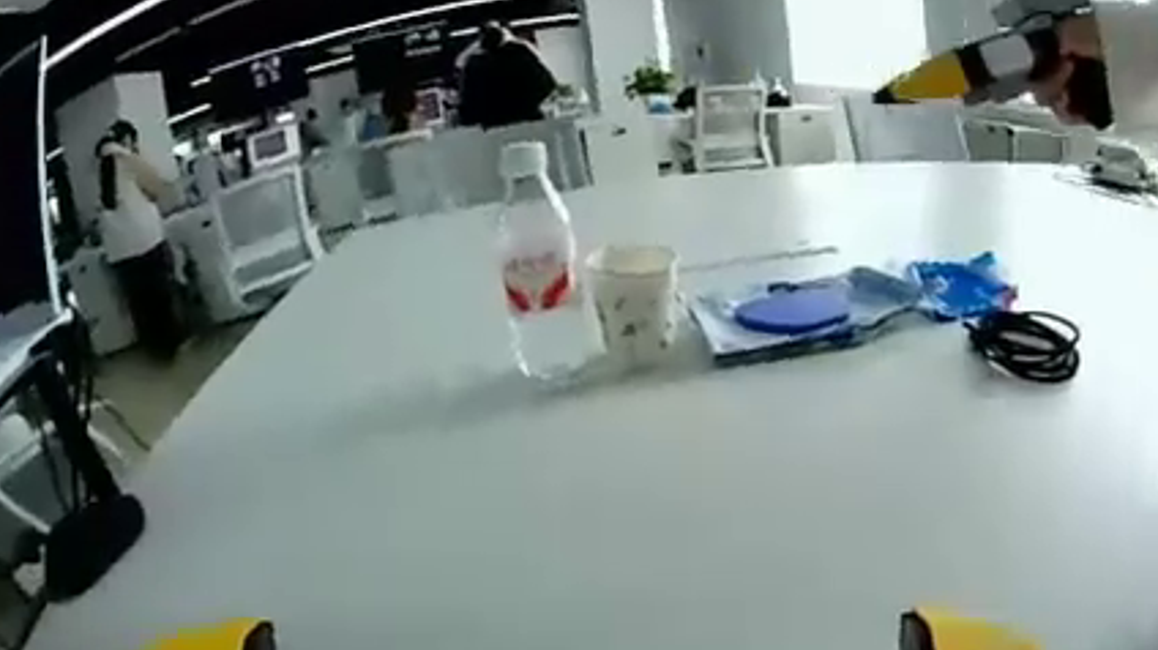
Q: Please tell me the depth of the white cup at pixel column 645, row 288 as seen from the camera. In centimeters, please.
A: The camera is 39.7 cm from the white cup at pixel column 645, row 288.
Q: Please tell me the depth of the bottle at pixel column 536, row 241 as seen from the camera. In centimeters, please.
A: The camera is 37.6 cm from the bottle at pixel column 536, row 241.
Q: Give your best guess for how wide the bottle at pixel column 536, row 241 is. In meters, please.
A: roughly 0.052 m
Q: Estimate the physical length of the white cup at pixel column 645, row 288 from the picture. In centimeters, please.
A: Maybe 9.7 cm.
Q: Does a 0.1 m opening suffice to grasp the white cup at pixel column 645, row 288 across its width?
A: yes
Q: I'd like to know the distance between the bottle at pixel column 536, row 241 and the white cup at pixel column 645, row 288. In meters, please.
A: Somewhere around 0.082 m.
